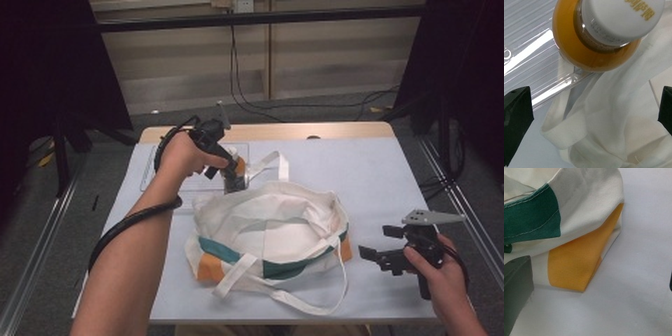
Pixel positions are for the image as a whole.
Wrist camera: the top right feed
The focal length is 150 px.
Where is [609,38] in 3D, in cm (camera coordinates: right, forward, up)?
(0.9, 6.3, 1.9)

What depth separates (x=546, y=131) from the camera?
14.4 centimetres

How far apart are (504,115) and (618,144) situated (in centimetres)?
16.4

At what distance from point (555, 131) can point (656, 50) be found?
0.455 feet

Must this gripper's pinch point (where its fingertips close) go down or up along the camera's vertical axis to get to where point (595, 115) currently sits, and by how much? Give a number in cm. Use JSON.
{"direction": "down", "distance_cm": 3.8}

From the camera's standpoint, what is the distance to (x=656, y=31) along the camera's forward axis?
0.175 m

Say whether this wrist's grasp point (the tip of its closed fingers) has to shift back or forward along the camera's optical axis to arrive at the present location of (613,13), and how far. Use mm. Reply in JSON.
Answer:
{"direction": "back", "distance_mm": 65}

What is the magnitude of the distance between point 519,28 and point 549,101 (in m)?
0.112

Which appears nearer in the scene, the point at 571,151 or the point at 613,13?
the point at 613,13

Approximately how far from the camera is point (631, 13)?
4.8cm

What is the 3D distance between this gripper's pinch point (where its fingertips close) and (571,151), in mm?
98

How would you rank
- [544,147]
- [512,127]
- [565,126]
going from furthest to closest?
1. [544,147]
2. [565,126]
3. [512,127]

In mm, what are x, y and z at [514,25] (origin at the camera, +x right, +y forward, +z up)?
(-100, 199, 79)

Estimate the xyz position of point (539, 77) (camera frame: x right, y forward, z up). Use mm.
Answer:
(-71, 217, 9)

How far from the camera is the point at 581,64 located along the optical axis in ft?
0.331

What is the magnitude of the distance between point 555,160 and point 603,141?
0.309 ft

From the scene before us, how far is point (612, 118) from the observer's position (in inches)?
7.33

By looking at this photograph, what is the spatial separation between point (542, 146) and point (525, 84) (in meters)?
0.103

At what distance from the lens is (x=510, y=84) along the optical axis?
0.693 feet

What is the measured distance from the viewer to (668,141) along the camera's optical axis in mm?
246

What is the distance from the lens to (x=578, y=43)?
3.55 inches

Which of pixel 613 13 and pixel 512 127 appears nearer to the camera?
pixel 613 13

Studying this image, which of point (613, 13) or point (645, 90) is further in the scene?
point (645, 90)

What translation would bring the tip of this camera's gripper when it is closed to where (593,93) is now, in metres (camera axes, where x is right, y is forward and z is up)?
(0.003, 0.104, -0.007)

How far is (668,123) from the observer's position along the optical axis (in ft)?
0.296

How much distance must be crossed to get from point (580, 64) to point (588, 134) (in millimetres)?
140

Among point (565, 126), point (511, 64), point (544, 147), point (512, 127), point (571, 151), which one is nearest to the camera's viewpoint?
point (512, 127)
